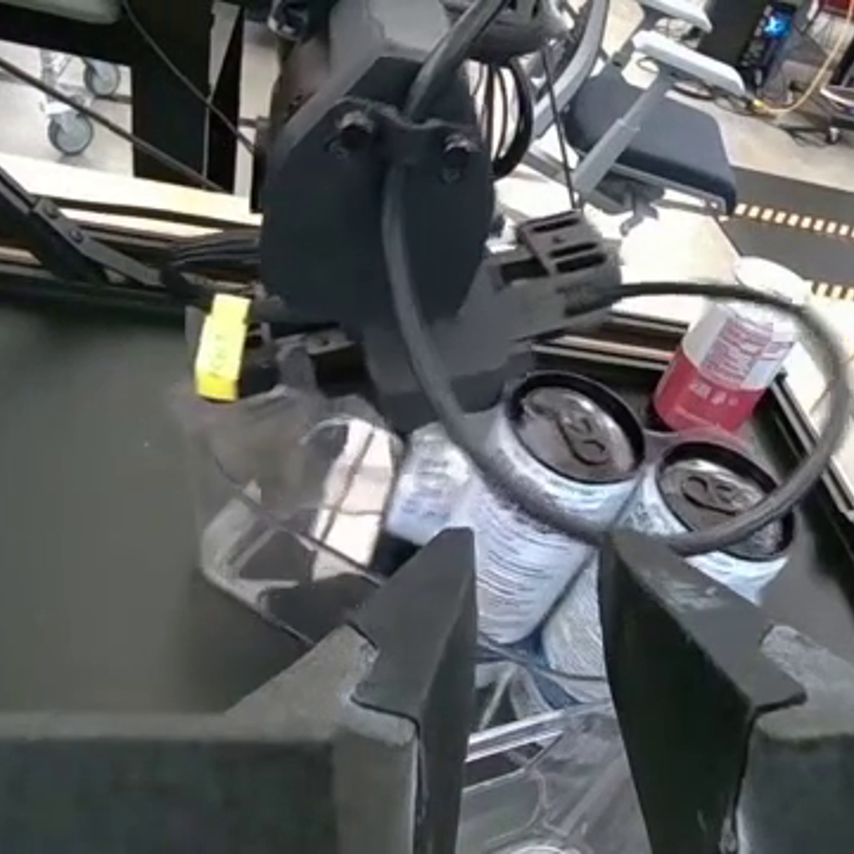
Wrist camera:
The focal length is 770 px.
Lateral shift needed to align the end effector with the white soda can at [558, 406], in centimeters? Just about 2.4 centimeters to the right.
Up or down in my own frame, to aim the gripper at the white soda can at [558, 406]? The gripper should go down.
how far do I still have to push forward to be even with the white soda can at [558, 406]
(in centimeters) Estimated 16.7 centimeters.
